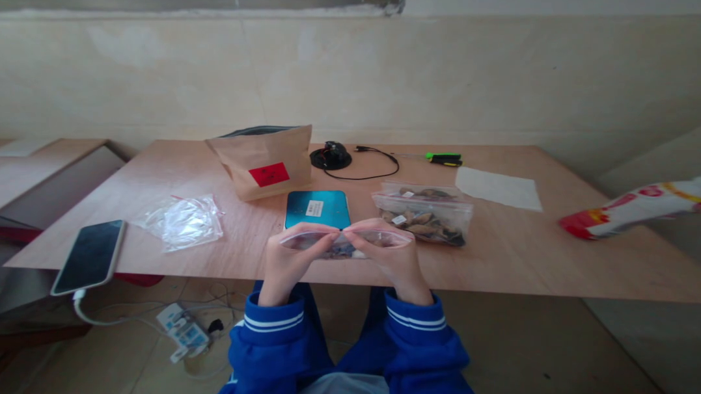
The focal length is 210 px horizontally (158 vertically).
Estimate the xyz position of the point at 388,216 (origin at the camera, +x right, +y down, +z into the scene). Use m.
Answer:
(0.070, 0.050, 0.428)

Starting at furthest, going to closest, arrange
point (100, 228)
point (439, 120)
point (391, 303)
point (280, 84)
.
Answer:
1. point (439, 120)
2. point (280, 84)
3. point (100, 228)
4. point (391, 303)

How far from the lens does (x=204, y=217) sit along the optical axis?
0.404 meters

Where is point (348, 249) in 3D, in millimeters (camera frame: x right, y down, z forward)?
(-5, 94, 294)

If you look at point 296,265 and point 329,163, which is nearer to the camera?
point 296,265

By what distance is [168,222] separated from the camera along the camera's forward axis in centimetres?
38.1

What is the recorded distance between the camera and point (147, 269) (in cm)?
32.3

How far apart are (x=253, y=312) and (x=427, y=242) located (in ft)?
1.075

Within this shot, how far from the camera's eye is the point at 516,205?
54.8 centimetres

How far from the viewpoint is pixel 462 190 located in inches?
21.94

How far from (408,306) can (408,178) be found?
392 mm

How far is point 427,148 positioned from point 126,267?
31.85 inches

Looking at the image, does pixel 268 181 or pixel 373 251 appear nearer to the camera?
pixel 373 251

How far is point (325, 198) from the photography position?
45.6cm

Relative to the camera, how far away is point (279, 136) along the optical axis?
12.36 inches

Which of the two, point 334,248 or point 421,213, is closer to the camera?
point 334,248

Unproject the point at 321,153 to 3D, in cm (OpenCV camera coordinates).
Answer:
(-8.6, -17.0, 59.1)

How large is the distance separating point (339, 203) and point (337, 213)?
1.31 inches

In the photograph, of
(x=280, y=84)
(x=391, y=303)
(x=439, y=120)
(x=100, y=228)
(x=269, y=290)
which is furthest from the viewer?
(x=439, y=120)

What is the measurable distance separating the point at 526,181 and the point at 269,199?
0.644 meters

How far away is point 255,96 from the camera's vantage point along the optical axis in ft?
1.592

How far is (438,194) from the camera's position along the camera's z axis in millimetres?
466

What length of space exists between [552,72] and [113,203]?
1.060m
